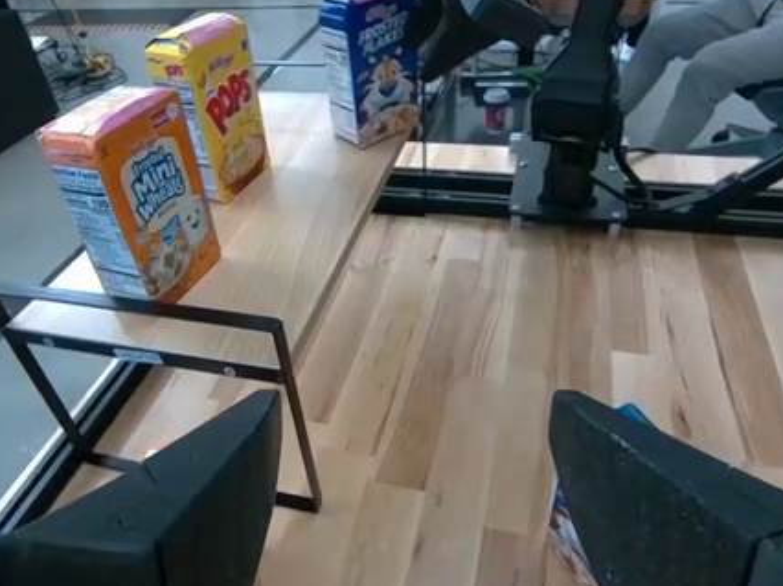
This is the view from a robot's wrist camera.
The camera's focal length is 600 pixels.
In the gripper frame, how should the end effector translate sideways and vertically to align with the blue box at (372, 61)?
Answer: left by 1.0 cm / up by 8.6 cm
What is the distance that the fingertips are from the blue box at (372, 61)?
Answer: 44.9 cm
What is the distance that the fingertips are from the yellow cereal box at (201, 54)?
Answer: 39.4 cm
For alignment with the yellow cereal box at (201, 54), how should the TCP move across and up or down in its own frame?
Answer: left by 13.1 cm / up by 8.6 cm
